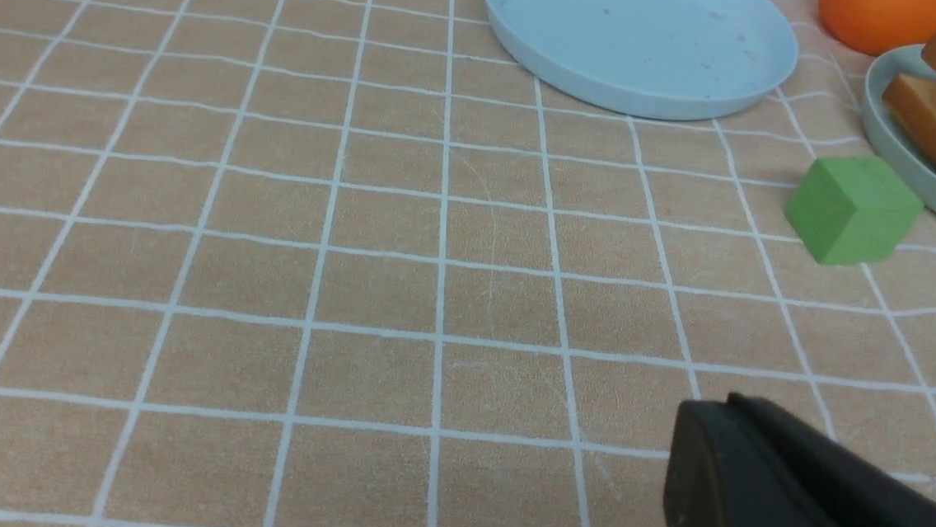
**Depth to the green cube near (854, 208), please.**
The green cube near (854, 208) sits 0.316 meters from the camera.

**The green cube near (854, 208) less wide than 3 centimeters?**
No.

